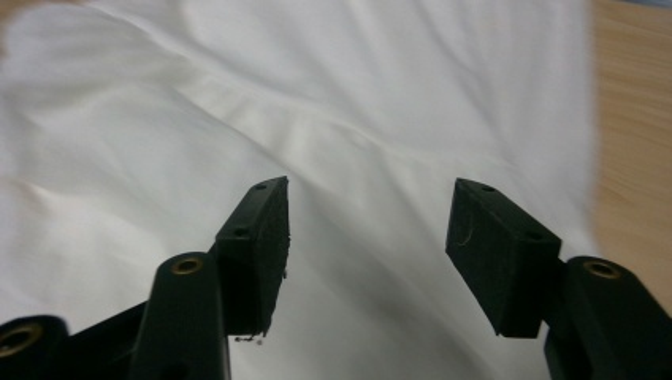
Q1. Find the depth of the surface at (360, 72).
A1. 0.260 m

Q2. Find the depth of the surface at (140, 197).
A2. 0.213 m

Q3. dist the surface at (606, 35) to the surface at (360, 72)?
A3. 0.185 m

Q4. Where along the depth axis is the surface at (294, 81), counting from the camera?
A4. 0.259 m

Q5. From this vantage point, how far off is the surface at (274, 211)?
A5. 0.090 m

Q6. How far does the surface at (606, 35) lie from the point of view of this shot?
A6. 0.255 m

